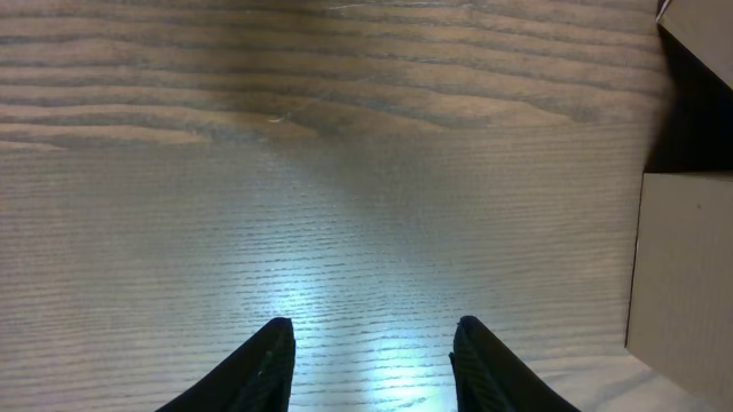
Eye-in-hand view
Prompt: Camera distance of the spot at (110, 327)?
(a) 0.217 m
(b) 0.327 m
Response: a

Prompt: Give me the range from the camera to the spot at (501, 382).
(a) 0.016 m
(b) 0.025 m
(c) 0.039 m
(d) 0.062 m
Response: d

Prompt: Camera-to-spot at (698, 100) range?
(a) 0.382 m
(b) 0.250 m
Response: b

Prompt: I want to know how far the spot at (531, 218) is from the camera.
(a) 0.461 m
(b) 0.246 m
Response: b

Prompt: the depth at the spot at (242, 150)?
(a) 0.879 m
(b) 0.431 m
(c) 0.103 m
(d) 0.211 m
Response: d

Prompt: Estimate, in the real 3D scene, the distance from the spot at (616, 313) to the spot at (242, 150).
(a) 0.283 m
(b) 0.494 m
Response: a

